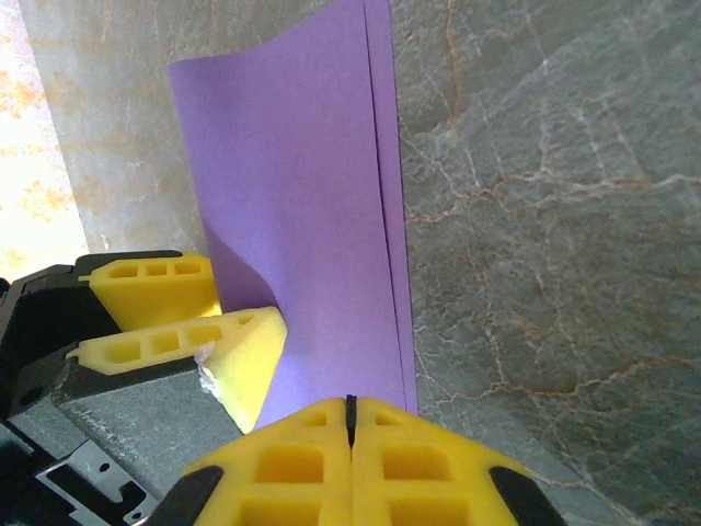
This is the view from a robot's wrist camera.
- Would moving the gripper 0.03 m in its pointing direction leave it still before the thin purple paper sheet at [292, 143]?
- Yep
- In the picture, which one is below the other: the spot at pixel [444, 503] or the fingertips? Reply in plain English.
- The spot at pixel [444, 503] appears below the fingertips in the picture.
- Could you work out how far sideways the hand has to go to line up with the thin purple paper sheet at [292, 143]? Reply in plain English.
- To be in line with the thin purple paper sheet at [292, 143], the fingertips should slide 0.019 m left.
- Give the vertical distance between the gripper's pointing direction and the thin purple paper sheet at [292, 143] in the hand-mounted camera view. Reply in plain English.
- In the wrist view, the vertical jog that puts the tool tip in line with the thin purple paper sheet at [292, 143] is 0.048 m up.
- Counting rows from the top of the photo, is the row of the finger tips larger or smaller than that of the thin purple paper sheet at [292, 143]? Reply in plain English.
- The row number is larger for the finger tips.
